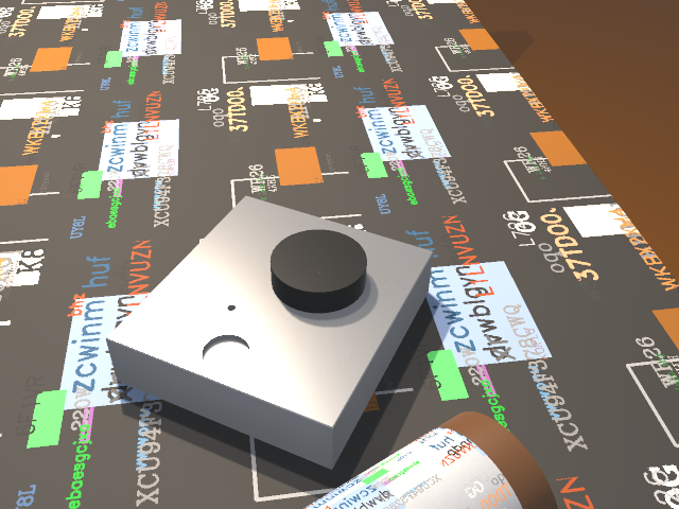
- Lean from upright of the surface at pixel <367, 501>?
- 72 degrees
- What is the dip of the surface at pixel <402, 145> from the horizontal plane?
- 0 degrees
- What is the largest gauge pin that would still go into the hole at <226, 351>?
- 2 cm
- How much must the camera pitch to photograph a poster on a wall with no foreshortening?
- 40 degrees
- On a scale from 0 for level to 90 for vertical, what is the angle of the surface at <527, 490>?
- 35 degrees
